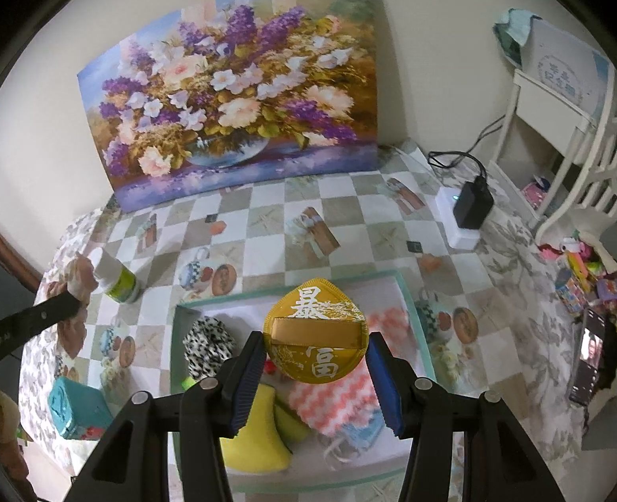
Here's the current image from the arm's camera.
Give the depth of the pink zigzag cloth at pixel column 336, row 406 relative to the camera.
~0.188 metres
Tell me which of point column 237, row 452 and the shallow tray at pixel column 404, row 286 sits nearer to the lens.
point column 237, row 452
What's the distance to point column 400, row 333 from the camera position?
~0.251 metres
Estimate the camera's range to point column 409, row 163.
~0.456 metres
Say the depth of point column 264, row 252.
~0.352 metres
